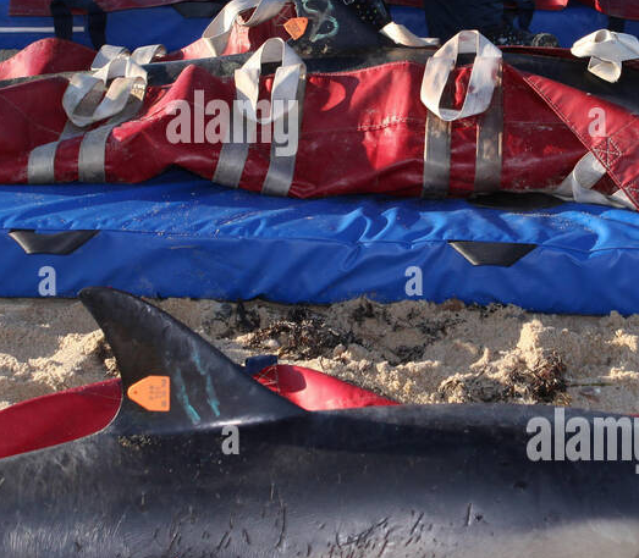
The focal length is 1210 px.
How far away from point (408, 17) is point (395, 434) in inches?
156

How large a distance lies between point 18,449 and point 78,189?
135 centimetres

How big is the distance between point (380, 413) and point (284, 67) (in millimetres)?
1997

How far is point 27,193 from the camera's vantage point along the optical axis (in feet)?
14.4

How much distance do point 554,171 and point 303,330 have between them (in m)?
1.11

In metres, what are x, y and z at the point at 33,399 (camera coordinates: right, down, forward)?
(-0.82, 0.34, 3.43)

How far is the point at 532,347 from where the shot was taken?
159 inches

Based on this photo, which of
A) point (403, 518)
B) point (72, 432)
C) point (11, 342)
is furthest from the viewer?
point (11, 342)

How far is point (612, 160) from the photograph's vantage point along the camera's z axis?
4356mm

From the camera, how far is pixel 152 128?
4.44 meters

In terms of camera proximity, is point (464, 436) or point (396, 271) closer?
point (464, 436)

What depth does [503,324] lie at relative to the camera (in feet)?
13.7

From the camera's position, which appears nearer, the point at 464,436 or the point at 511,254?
the point at 464,436

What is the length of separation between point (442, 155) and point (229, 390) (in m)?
1.92

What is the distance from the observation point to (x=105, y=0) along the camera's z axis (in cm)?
620

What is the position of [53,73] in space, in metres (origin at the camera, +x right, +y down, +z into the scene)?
(-1.08, -0.83, 4.81)

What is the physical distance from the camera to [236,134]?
4449 millimetres

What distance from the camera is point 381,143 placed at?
175 inches

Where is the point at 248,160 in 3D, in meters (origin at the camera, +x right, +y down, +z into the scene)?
(-0.26, -0.44, 4.44)

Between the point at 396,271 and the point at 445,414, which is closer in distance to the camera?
the point at 445,414

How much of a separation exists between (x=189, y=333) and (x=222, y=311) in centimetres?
152

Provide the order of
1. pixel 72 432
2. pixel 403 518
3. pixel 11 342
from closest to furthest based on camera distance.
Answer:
pixel 403 518 < pixel 72 432 < pixel 11 342

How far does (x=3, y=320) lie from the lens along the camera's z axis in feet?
13.6
